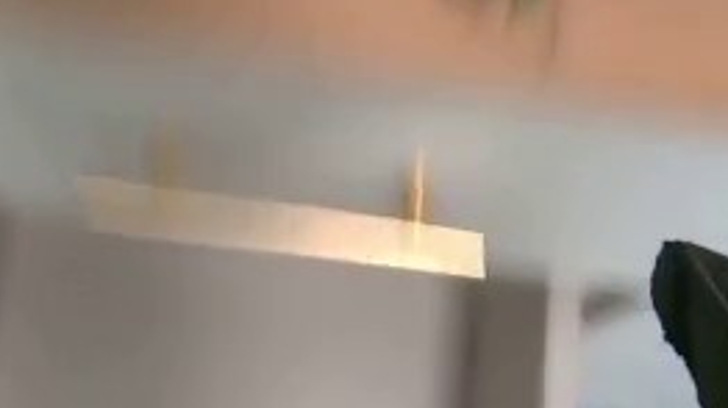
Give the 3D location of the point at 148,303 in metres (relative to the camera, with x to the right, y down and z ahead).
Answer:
(-0.134, 0.062, 0.549)

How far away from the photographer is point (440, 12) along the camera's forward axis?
0.221 m

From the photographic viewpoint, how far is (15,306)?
1.750 feet

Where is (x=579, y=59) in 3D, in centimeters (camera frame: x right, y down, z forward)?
(5.0, -3.3, 22.5)

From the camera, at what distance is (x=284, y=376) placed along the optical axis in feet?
1.819

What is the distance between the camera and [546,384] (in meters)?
0.446

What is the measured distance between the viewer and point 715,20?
23.7 centimetres

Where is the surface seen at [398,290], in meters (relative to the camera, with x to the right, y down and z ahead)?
(0.020, 0.055, 0.576)

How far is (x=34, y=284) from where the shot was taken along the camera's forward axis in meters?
0.539

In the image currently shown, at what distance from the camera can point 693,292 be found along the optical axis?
4.87 inches

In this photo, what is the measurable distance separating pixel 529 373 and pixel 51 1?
0.331 meters

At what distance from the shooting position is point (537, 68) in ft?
0.728

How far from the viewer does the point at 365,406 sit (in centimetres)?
56.0
